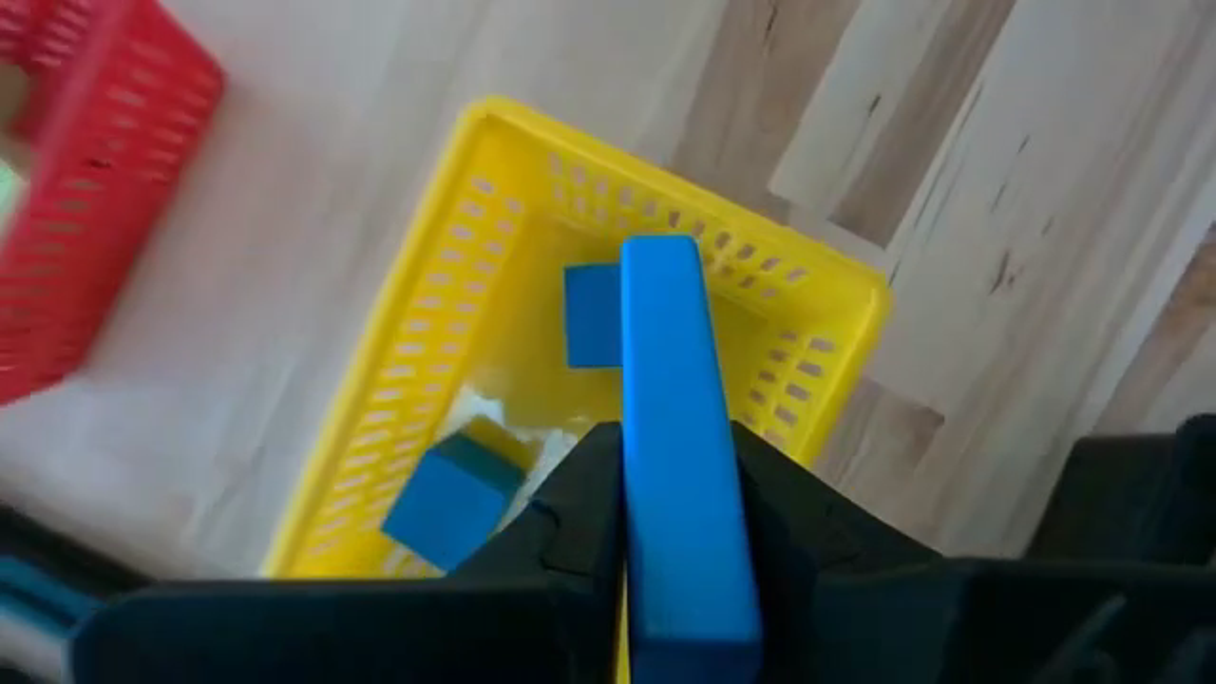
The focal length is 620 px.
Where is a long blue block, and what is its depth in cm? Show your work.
Position in the image: (679, 456)
Opposite edges: (621, 463), (737, 457)
Span in pixels = √((737 - 621)² + (463 - 457)²) = 116 px
Actual span ≈ 1.5 cm
Distance = focal length · actual span / span in pixels = 620 · 1.5 / 116 = 8.0 cm
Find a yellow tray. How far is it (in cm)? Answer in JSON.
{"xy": [453, 361], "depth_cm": 20.2}
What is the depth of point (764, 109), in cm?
20.1
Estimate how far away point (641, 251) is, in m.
0.112
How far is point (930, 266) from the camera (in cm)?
20.2
